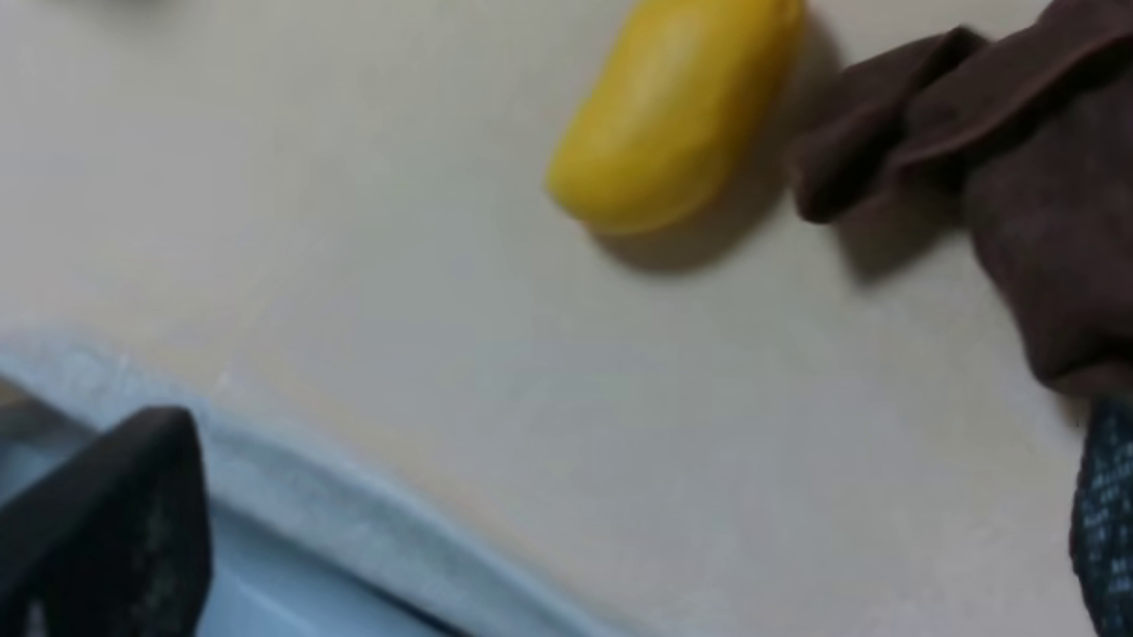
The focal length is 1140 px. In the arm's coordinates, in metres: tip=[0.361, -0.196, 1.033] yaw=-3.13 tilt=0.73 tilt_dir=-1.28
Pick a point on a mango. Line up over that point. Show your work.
Mango: at (676, 88)
Spot straight below the gripper: (787, 522)
Offset right in the picture: about -0.026 m
Offset up in the picture: about 0.142 m
Picture right, in the arm's axes = (cos(yaw), sin(yaw)) = (cos(-3.13), sin(-3.13)) = (-1.000, -0.012)
Picture up, in the arm's axes = (-sin(yaw), cos(yaw)) = (0.012, -1.000)
Move = offset right * picture right + offset up * picture up = -0.026 * (-1.000, -0.012) + 0.142 * (0.012, -1.000) = (0.028, -0.142) m
Goal = tip + move = (0.361, -0.196) + (0.028, -0.142) = (0.389, -0.338) m
Distance to move = sqrt(0.028^2 + (-0.142)^2) = 0.145 m
Lined up before moving (within 0.02 m)? 0.145 >= 0.02, so no
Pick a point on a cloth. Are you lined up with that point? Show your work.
Cloth: at (1059, 188)
Spot straight below the gripper: (787, 522)
Offset right in the picture: about 0.093 m
Offset up in the picture: about 0.098 m
Picture right, in the arm's axes = (cos(yaw), sin(yaw)) = (cos(-3.13), sin(-3.13)) = (-1.000, -0.012)
Picture up, in the arm's axes = (-sin(yaw), cos(yaw)) = (0.012, -1.000)
Move = offset right * picture right + offset up * picture up = 0.093 * (-1.000, -0.012) + 0.098 * (0.012, -1.000) = (-0.092, -0.099) m
Goal = tip + move = (0.361, -0.196) + (-0.092, -0.099) = (0.269, -0.295) m
Distance to move = sqrt((-0.092)^2 + (-0.099)^2) = 0.135 m
Lined up (within 0.02 m)? 0.135 >= 0.02, so no
